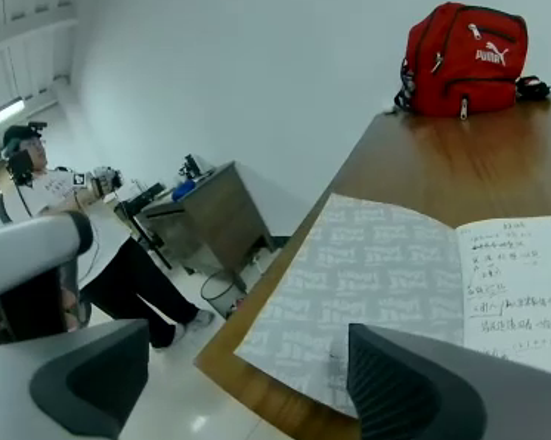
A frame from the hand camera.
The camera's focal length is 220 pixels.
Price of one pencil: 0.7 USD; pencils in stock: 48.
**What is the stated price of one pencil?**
The stated price of one pencil is 0.7 USD.

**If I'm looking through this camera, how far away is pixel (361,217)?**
24.9 centimeters

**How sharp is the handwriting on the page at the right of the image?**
Slightly blurry

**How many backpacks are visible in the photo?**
One backpack

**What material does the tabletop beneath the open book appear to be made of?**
Wood

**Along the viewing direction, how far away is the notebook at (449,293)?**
16.6 centimeters

